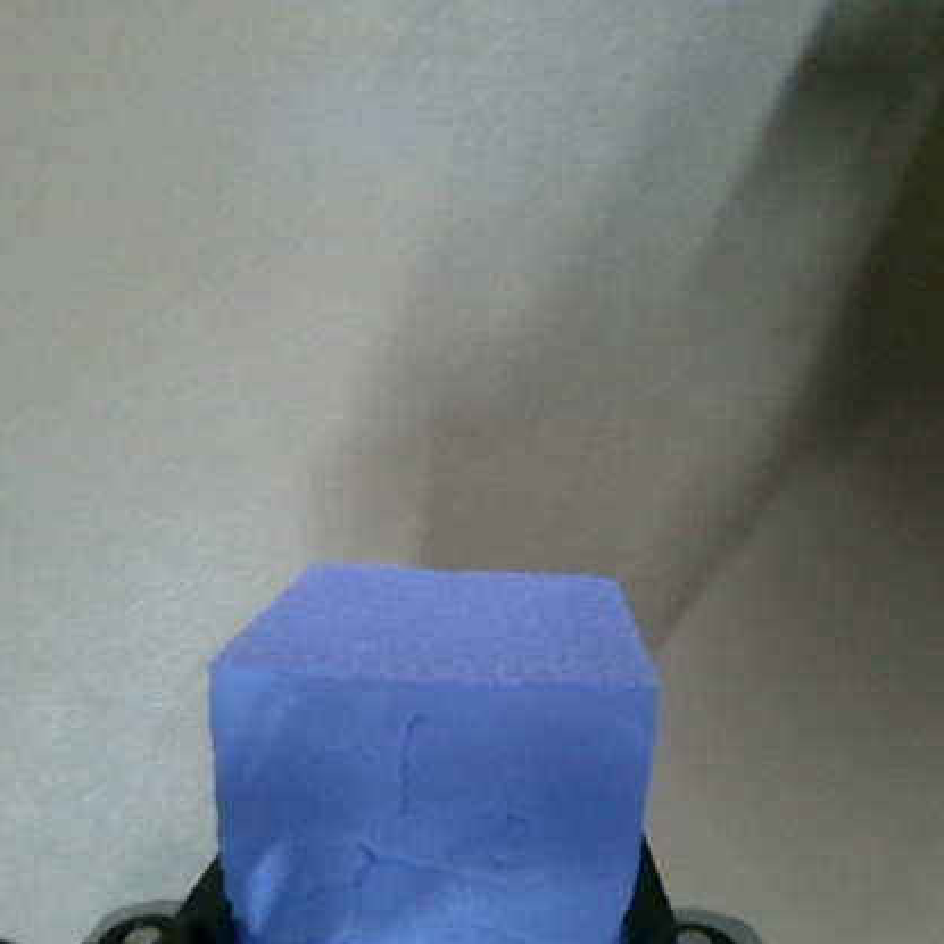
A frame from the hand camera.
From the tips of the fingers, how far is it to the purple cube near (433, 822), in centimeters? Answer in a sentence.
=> The purple cube near (433, 822) lies roughly 5.3 centimeters from the fingertips.
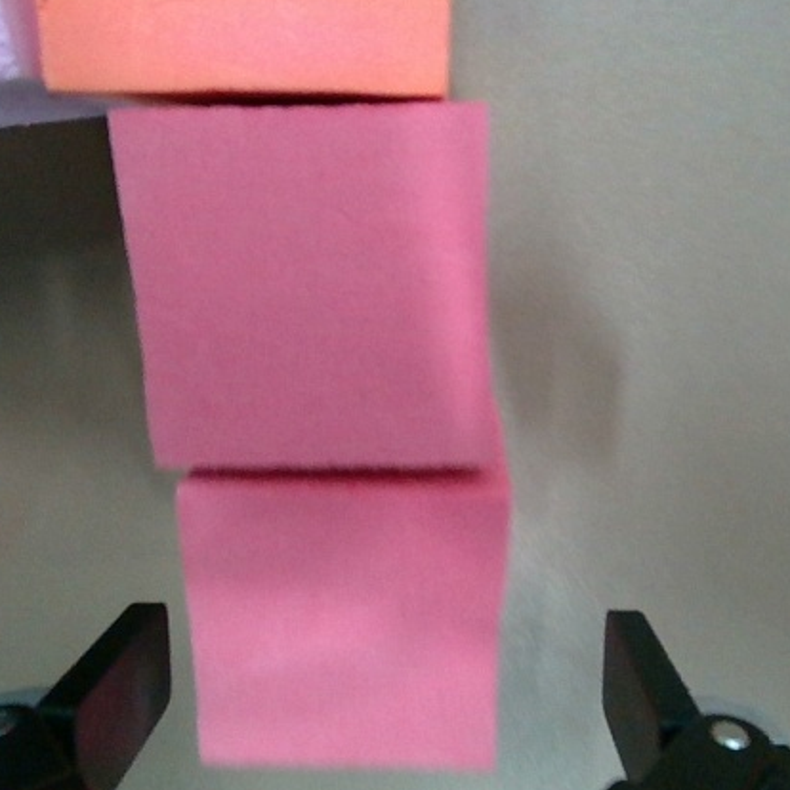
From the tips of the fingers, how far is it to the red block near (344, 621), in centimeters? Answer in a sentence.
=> The red block near (344, 621) lies roughly 3.3 centimeters from the fingertips.
